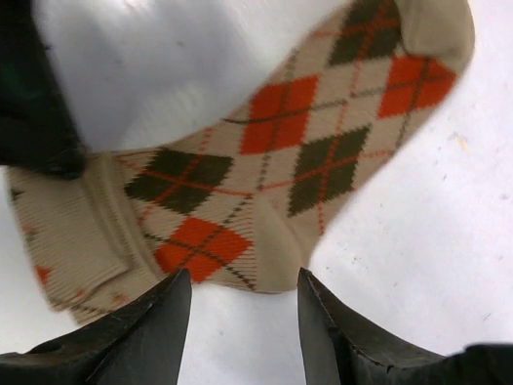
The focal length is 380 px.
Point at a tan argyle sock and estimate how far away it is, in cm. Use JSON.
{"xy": [234, 202], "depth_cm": 20.1}
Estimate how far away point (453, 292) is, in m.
0.236
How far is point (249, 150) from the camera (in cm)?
20.2
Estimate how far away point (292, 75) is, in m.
0.201
